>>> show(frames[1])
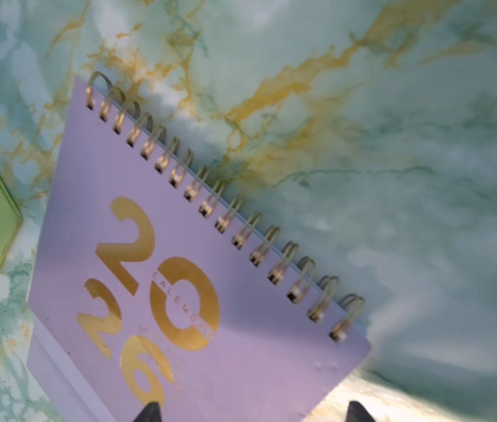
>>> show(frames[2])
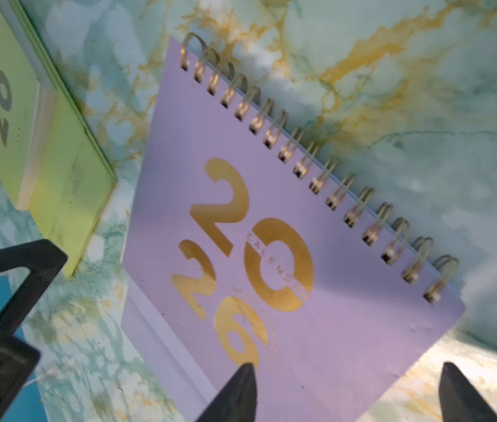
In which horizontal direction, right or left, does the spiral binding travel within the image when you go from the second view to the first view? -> left
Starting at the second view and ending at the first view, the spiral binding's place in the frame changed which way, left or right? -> left
